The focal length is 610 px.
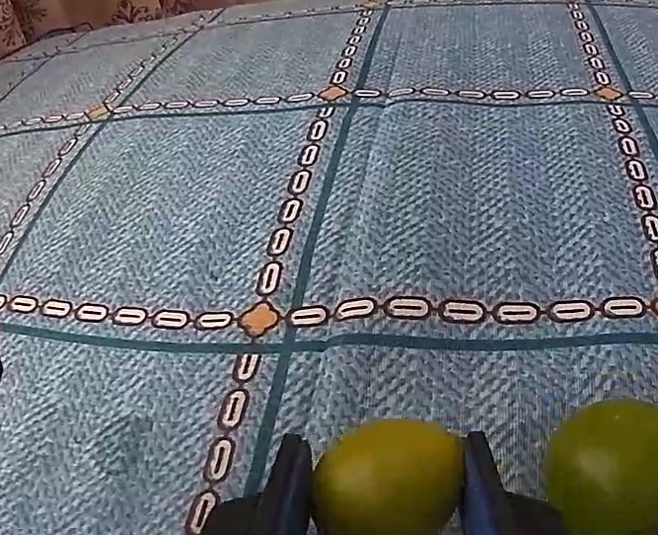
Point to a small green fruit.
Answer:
(388,490)

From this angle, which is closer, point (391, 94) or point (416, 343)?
point (416, 343)

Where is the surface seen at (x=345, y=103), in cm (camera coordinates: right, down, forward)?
(0.7, -7.4, 26.7)

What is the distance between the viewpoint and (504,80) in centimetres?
26.8

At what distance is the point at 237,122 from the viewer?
0.888 feet

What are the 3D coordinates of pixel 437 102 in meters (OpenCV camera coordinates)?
(0.047, -0.073, 0.256)

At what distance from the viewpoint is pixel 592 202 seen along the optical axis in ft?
0.633

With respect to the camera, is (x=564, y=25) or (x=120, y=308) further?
(x=564, y=25)

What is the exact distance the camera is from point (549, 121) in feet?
0.773

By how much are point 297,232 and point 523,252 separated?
77 mm

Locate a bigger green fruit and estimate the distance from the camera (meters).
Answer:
(622, 475), 0.105 meters

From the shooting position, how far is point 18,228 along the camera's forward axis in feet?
0.800

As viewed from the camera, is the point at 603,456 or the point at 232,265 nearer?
the point at 603,456

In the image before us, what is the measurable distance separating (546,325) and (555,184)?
0.208 ft

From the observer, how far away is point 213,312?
19.4 cm

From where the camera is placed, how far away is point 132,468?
0.158 m

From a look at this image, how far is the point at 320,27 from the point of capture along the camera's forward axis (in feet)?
1.143

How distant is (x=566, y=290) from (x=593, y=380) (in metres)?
0.033

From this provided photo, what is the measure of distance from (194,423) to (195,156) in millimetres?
130
